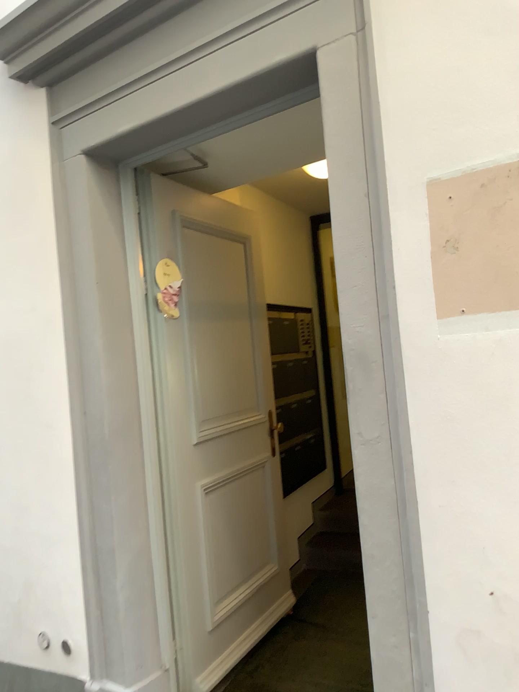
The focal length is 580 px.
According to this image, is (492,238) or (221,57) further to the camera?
(221,57)

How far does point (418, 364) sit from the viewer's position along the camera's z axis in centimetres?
146

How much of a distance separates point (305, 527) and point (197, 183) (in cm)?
257

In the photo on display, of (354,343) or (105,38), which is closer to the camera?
(354,343)

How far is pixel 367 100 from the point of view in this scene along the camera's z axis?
1.55m

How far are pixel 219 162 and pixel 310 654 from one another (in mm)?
2390

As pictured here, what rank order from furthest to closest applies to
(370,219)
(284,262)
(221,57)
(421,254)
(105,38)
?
(284,262) > (105,38) > (221,57) > (370,219) > (421,254)

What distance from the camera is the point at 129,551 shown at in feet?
7.48

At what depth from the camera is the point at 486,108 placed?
1.33 metres

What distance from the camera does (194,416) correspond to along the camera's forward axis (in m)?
2.64

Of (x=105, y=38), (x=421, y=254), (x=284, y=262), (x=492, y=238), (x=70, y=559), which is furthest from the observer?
(x=284, y=262)

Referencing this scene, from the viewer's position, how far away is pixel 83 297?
2.28 metres

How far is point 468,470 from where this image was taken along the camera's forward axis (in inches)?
54.6

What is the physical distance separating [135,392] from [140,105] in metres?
1.10

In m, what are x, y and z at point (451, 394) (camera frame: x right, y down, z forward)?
(0.47, 0.14, 1.41)

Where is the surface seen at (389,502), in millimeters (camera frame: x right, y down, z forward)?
(350, 440, 1541)

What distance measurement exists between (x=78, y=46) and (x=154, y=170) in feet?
1.89

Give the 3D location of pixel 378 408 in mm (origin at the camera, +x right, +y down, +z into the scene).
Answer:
(322, 187, 1545)

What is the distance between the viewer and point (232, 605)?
2779 millimetres

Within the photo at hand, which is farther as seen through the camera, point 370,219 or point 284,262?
point 284,262

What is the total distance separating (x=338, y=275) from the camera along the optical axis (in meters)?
1.63

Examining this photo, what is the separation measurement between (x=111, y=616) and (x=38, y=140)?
195cm

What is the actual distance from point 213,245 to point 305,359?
1.61 m
